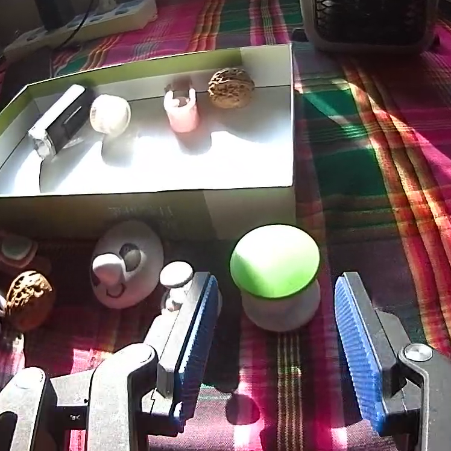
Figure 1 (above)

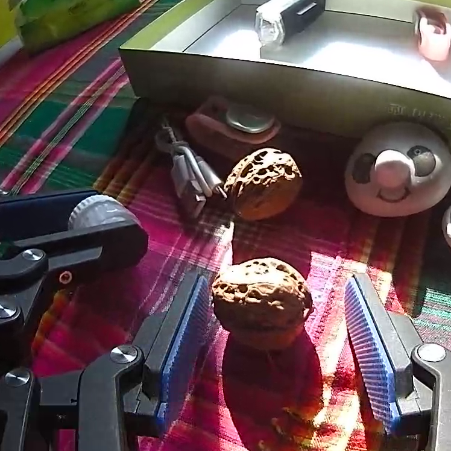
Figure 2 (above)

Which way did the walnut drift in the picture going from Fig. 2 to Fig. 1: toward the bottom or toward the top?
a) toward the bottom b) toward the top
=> b
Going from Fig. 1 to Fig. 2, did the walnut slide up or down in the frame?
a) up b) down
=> b
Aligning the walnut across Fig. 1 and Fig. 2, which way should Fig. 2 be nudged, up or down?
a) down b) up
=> b
